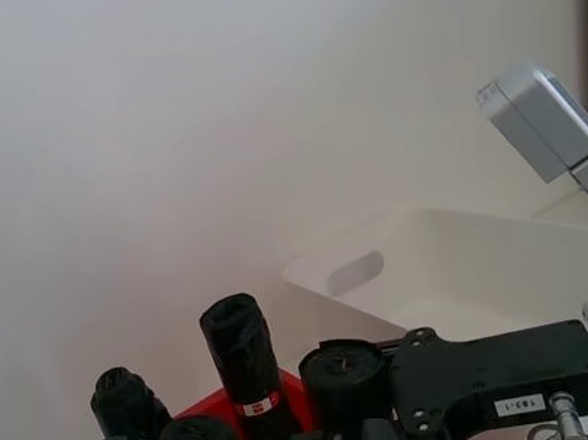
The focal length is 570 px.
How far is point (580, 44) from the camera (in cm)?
80.4
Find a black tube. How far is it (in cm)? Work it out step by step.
Pixel: (235, 326)
Endpoints: (232, 402), (281, 384)
Span in the image = √((281 − 232)² + (402 − 384)²) = 52 px
Real span ≈ 3.8 cm
Distance = focal length × real span / span in the image = 570 × 3.8 / 52 = 41.7 cm
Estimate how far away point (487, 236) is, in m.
0.566
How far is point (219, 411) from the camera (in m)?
0.473
